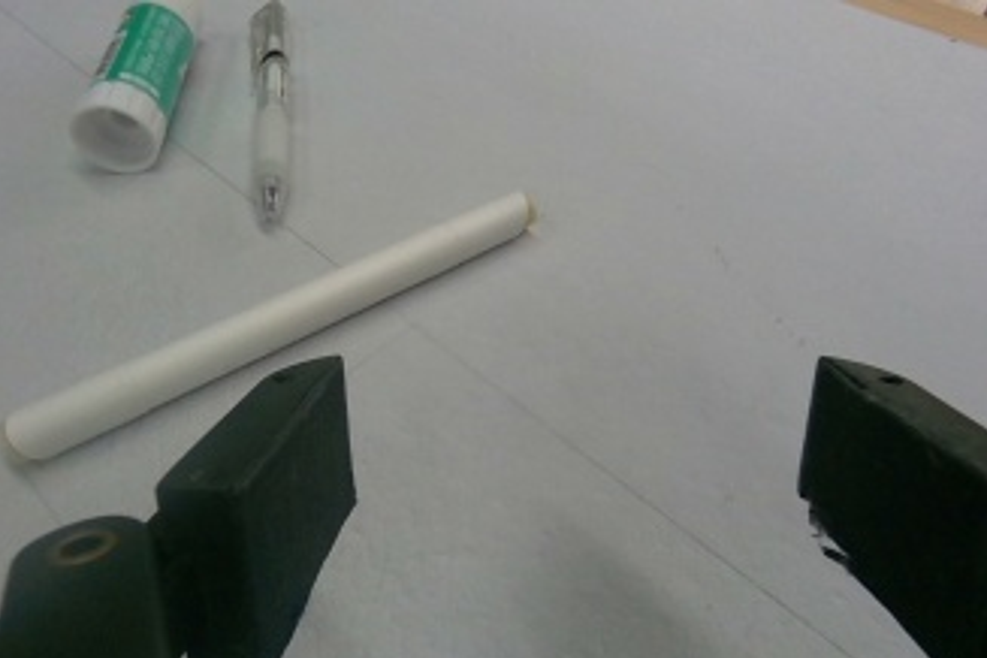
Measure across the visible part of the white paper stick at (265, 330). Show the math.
Real size ≈ 14.5 cm
Edge pixels: (9, 444), (533, 211)
Size in the image = √((533 - 9)² + (444 - 211)²) = 573 px
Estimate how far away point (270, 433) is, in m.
0.075
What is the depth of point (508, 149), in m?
0.237
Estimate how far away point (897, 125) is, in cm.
26.0
